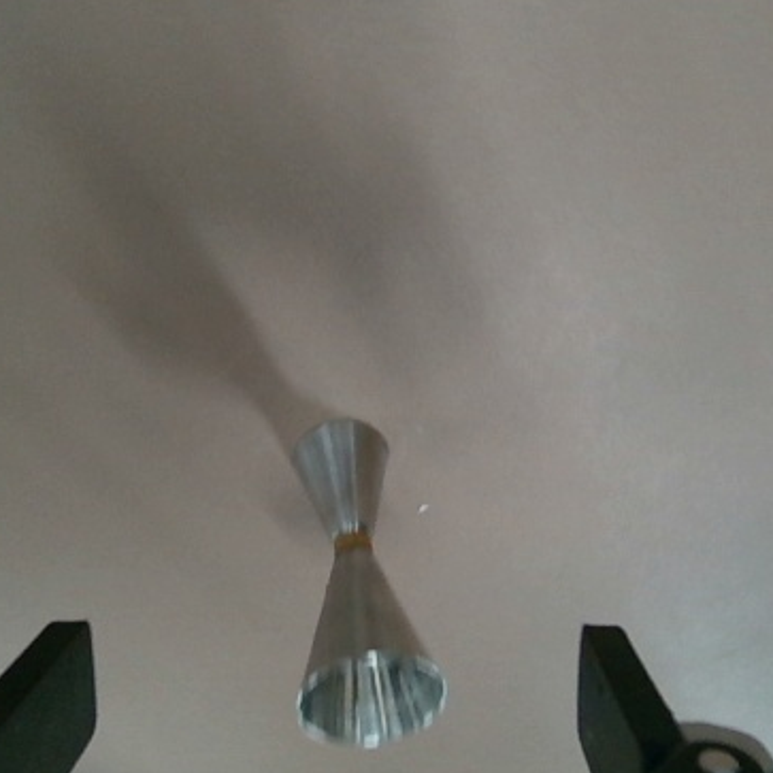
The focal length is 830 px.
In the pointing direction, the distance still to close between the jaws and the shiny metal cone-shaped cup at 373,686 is 0.10 metres.
